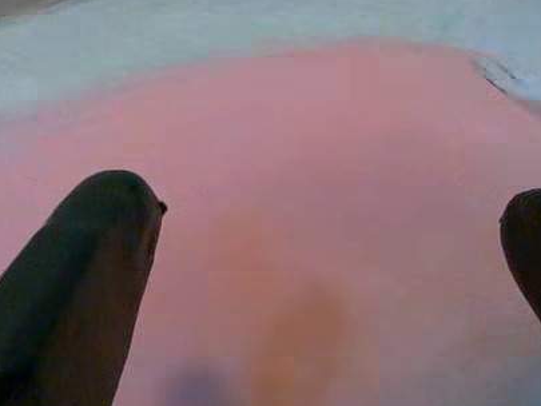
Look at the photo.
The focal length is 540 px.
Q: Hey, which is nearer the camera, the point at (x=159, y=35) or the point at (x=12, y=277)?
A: The point at (x=12, y=277)
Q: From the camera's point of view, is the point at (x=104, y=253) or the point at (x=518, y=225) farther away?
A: The point at (x=518, y=225)
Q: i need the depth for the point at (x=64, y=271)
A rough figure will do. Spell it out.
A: Seventy millimetres
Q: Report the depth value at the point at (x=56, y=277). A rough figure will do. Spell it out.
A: Sixty-nine millimetres
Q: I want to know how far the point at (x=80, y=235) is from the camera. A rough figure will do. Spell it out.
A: Seventy-seven millimetres
